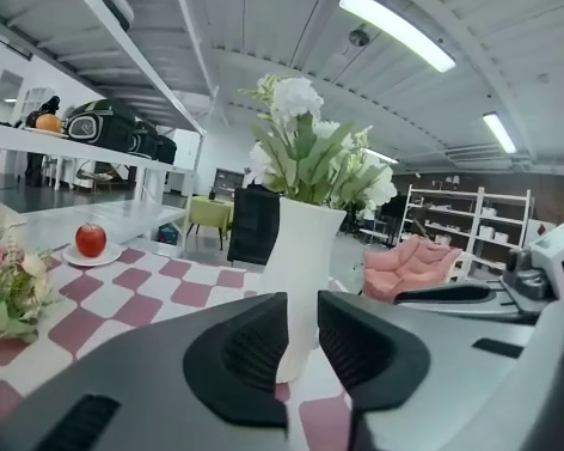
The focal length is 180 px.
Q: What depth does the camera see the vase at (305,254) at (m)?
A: The vase at (305,254) sits about 0.20 m away.
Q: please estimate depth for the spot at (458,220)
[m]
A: About 2.98 m from the camera.
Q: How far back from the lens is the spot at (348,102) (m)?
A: 2.48 m or so.
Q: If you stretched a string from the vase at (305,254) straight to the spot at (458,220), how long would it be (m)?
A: Just about 4.80 m.
